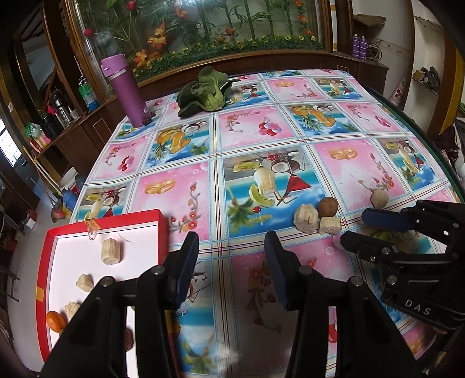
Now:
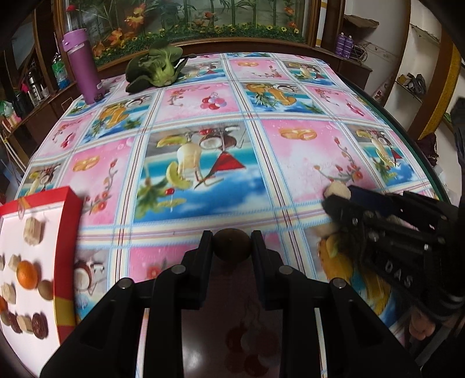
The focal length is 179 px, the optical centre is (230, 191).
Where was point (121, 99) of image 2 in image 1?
[175, 123]
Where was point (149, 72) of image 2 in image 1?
[200, 98]
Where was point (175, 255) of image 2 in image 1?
hidden
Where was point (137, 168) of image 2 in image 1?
[220, 190]
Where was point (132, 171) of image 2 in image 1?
[216, 193]
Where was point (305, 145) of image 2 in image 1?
[350, 164]
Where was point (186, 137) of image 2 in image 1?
[258, 163]
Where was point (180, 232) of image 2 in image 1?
hidden
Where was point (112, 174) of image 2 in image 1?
[195, 197]
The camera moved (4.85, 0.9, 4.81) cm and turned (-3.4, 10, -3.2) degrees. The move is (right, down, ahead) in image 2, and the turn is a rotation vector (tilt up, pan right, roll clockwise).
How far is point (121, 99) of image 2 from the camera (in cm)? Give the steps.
In image 1: (175, 123)
Lens distortion: too large to triangulate
Depth ≈ 28.4 cm
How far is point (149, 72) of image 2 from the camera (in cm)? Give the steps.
In image 1: (200, 98)
Lens distortion: too large to triangulate
Depth ≈ 26.1 cm
